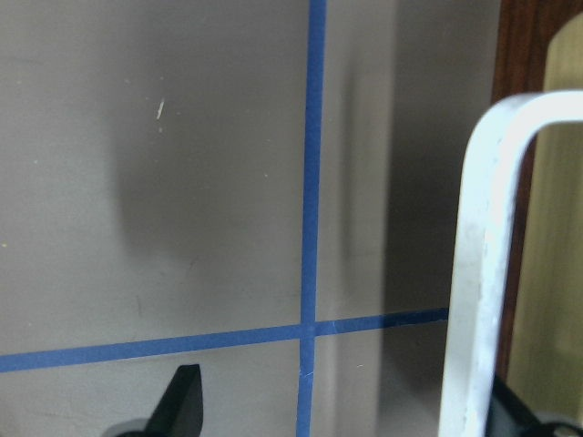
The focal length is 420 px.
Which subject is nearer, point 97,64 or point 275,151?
point 97,64

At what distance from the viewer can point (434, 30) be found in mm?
254

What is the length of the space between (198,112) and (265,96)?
0.04 m

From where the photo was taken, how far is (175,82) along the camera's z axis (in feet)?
0.71

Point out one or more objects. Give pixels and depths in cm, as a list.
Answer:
- silver handle (482, 255): 14.1 cm

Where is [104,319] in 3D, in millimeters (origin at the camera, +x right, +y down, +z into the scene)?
(-105, 55, 234)

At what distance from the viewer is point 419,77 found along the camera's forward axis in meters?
0.26

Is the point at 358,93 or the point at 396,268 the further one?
the point at 396,268

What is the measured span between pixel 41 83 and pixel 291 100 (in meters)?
0.12

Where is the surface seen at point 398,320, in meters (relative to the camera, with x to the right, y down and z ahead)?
(0.072, 0.069, 0.292)

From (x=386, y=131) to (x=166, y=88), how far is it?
5.12 inches

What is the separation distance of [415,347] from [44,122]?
268 mm

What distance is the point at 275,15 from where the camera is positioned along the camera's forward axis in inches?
8.87

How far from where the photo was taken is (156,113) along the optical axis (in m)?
0.22

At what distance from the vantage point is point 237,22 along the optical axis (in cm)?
22.1

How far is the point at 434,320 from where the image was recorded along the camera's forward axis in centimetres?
30.1

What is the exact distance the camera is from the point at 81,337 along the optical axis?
23.2cm

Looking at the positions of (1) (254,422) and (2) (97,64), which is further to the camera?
(1) (254,422)
